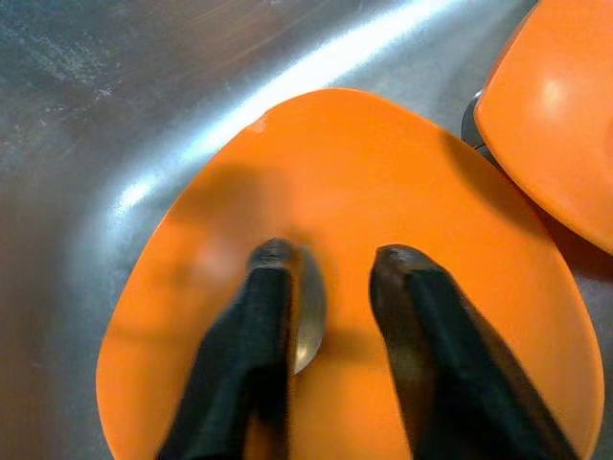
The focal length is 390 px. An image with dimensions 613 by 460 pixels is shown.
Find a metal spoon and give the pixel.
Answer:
(308,324)

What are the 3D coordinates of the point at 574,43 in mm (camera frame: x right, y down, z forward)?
(120, -82, 171)

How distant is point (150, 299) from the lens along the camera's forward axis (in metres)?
0.21

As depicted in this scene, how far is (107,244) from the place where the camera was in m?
0.23

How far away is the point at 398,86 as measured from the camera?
8.94 inches

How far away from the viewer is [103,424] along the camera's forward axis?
0.19m

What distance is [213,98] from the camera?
9.29 inches

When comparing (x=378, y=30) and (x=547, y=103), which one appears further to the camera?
(x=378, y=30)

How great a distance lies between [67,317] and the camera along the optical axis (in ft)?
0.70

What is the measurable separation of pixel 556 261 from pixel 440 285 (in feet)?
0.36

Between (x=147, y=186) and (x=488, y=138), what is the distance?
0.626 ft

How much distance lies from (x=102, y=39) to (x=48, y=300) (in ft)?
0.48

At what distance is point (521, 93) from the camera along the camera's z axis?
165 millimetres

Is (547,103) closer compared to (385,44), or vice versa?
(547,103)

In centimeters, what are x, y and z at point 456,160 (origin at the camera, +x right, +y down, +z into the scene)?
(7.3, -3.2, 18.6)

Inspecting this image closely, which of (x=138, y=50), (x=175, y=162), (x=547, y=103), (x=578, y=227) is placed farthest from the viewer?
(x=175, y=162)

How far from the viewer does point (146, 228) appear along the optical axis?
0.23 m

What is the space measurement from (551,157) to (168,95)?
0.672 feet
